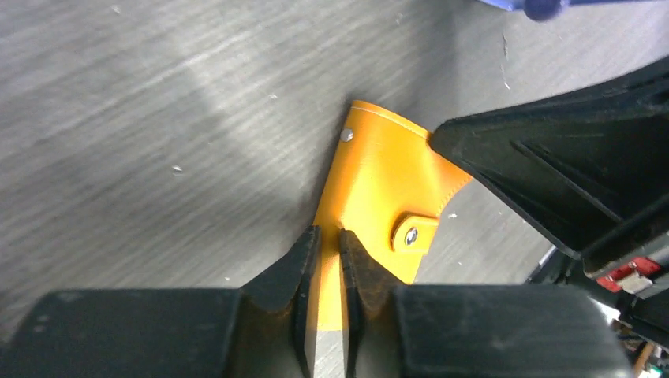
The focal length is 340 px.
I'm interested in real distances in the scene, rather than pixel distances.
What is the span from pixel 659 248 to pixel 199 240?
16.3 cm

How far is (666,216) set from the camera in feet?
0.380

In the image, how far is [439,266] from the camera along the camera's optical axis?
0.820 ft

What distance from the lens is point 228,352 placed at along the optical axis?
3.4 centimetres

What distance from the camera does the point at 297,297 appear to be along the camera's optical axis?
0.075 m

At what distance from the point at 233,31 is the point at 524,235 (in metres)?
0.324

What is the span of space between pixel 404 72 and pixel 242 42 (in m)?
0.084

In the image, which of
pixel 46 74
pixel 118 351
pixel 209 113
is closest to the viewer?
pixel 118 351

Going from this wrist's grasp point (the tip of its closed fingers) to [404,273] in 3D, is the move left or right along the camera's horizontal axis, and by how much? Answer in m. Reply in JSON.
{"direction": "right", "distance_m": 0.040}

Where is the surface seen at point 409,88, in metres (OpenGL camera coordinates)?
(0.038, 0.052, -0.174)

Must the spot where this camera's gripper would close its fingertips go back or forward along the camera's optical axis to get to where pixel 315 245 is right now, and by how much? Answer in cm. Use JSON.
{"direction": "back", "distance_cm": 2.7}

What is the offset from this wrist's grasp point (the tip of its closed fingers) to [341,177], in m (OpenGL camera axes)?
(0.006, 0.024, 0.000)

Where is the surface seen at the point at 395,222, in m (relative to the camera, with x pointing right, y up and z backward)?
(0.029, -0.016, -0.165)

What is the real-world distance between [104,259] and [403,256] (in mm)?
129

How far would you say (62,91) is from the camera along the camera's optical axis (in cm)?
9.3

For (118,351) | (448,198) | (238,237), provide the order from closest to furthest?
(118,351) < (238,237) < (448,198)

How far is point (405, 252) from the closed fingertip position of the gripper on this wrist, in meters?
0.047

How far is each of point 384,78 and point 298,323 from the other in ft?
0.409

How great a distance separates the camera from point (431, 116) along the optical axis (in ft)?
0.628

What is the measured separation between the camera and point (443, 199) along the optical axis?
0.182m

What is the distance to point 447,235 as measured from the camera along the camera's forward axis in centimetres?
24.4

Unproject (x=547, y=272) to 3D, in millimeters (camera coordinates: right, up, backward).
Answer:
(246, -95, -390)

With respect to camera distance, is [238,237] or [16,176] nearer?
[16,176]

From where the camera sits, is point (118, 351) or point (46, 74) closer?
point (118, 351)

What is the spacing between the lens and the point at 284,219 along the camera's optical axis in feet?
0.501

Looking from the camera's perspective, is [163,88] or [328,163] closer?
[163,88]

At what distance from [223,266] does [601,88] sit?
0.551ft
